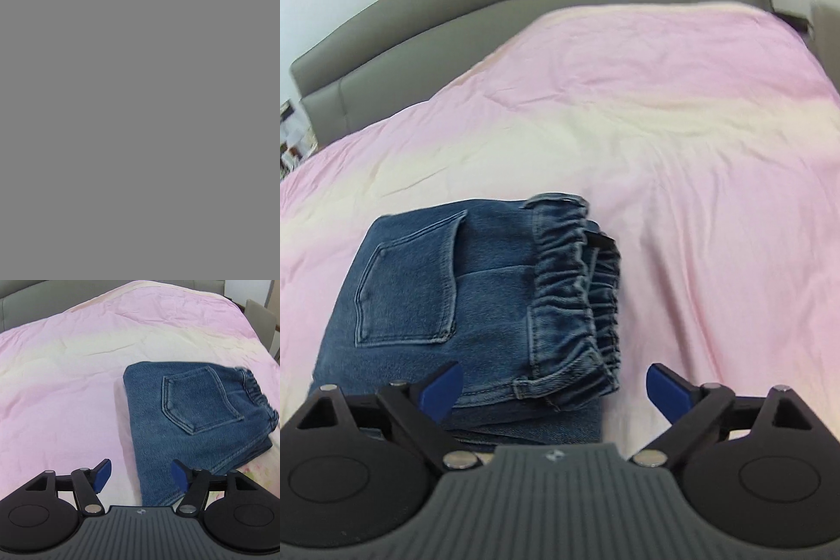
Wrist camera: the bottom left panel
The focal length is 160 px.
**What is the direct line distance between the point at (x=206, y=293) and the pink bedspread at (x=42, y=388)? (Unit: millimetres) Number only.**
949

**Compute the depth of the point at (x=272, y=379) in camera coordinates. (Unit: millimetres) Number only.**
399

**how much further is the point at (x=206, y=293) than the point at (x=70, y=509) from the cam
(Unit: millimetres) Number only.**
575

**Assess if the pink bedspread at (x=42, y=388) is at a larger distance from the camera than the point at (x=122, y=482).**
yes

